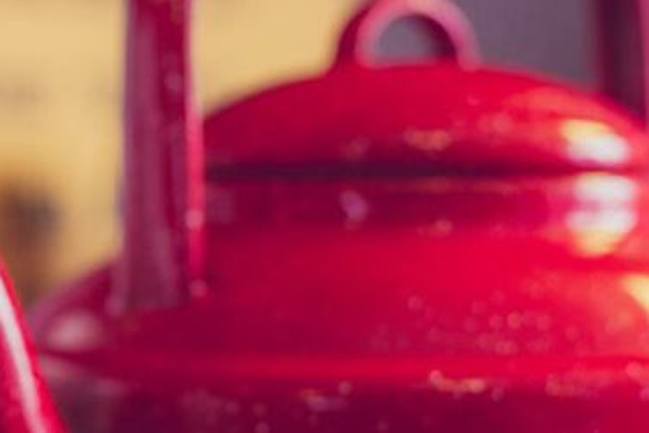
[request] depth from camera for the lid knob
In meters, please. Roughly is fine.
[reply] around 0.71 meters
